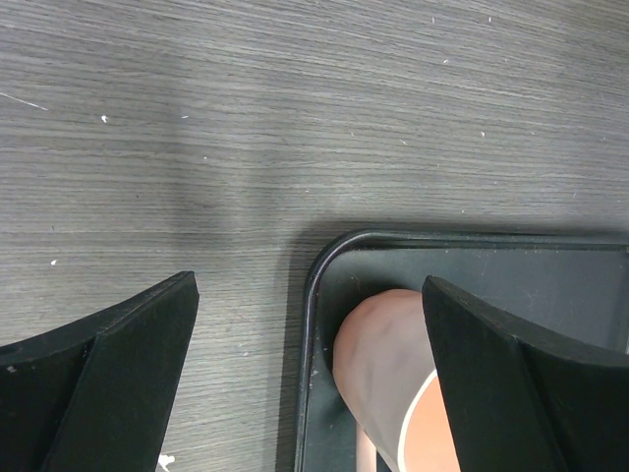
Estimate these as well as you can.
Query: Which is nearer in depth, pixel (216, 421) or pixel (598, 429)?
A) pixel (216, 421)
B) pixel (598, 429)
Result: B)
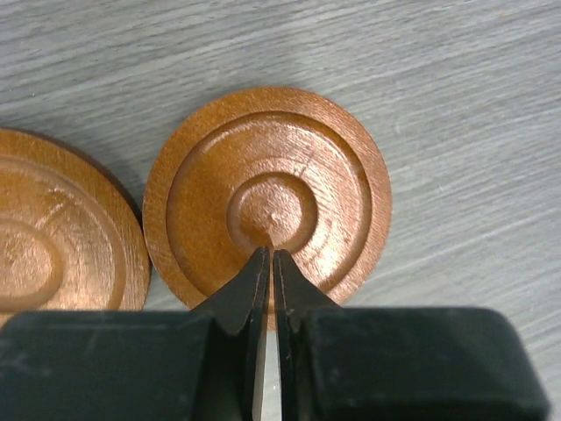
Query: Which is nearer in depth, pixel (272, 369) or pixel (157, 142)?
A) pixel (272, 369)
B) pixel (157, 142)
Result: B)
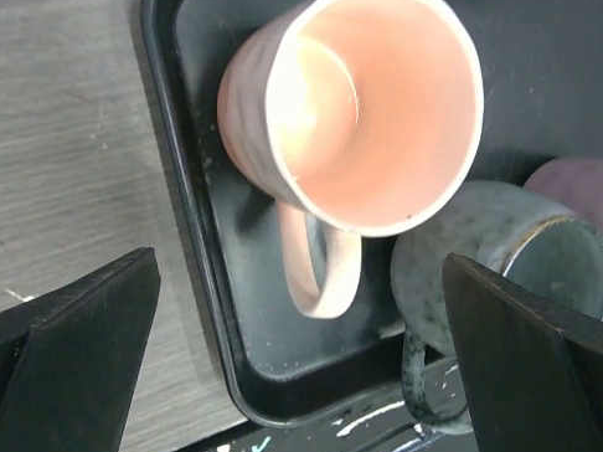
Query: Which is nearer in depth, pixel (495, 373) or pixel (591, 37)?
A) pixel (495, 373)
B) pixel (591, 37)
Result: A)
